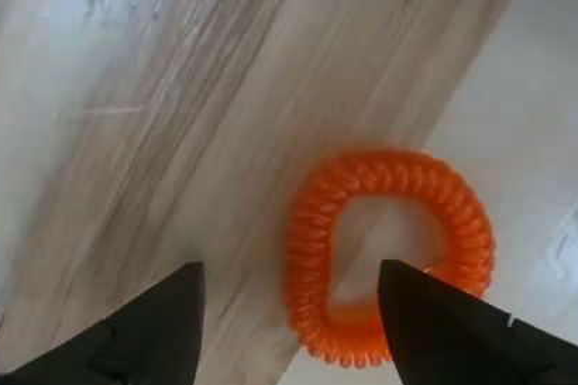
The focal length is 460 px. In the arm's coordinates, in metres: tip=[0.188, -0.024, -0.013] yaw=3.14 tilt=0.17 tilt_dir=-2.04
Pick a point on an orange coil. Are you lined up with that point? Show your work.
Orange coil: pixel (341, 330)
Going straight down, the gripper lands at: (297, 281)
Offset right in the image ≈ 0.012 m
Offset up in the image ≈ -0.014 m
Image right, in the arm's axes = (cos(yaw), sin(yaw)) = (cos(3.14), sin(3.14)) = (-1.000, 0.002)
Image up, in the arm's axes = (-sin(yaw), cos(yaw)) = (-0.002, -1.000)
Move = offset right × image right + offset up × image up = 0.012 × (-1.000, 0.002) + (-0.014) × (-0.002, -1.000) = (-0.012, 0.014) m
Target = tip + move = (0.188, -0.024) + (-0.012, 0.014) = (0.176, -0.010) m
Distance to move = √((-0.012)² + 0.014²) = 0.018 m
Lined up (within 0.02 m)? 0.018 < 0.02, so yes
